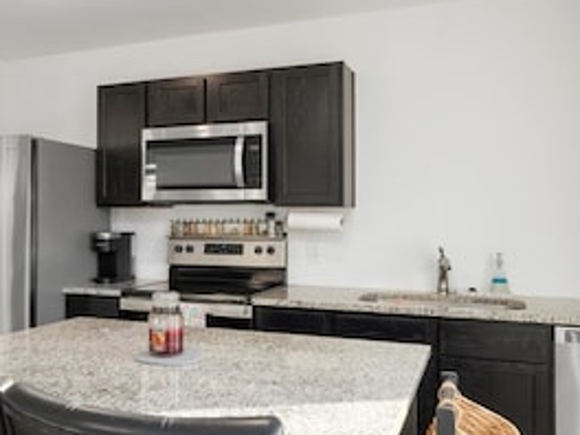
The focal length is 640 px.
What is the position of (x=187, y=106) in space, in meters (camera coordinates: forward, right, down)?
(3.83, -0.64, -0.68)

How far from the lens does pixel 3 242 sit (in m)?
3.42

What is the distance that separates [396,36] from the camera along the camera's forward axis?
12.5ft

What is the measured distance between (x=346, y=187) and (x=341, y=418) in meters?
2.34

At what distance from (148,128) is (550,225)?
2.34 metres

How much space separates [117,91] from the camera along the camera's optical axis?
13.1 feet

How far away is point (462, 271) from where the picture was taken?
3.70m

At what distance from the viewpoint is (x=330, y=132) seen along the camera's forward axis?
3594mm

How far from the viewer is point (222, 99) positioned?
3.76m

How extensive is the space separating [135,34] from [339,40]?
1319mm

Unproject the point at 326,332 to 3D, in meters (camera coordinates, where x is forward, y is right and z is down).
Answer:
(3.23, 0.16, 0.57)

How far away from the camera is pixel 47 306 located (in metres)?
3.54

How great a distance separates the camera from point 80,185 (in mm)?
3906

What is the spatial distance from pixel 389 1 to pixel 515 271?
1.63 meters

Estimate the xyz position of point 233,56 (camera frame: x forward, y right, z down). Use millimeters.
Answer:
(4080, -378, -1040)

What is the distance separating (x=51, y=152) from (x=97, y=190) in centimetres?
52

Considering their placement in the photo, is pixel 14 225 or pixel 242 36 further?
pixel 242 36

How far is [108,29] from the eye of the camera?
3949 mm

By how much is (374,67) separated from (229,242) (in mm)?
1355
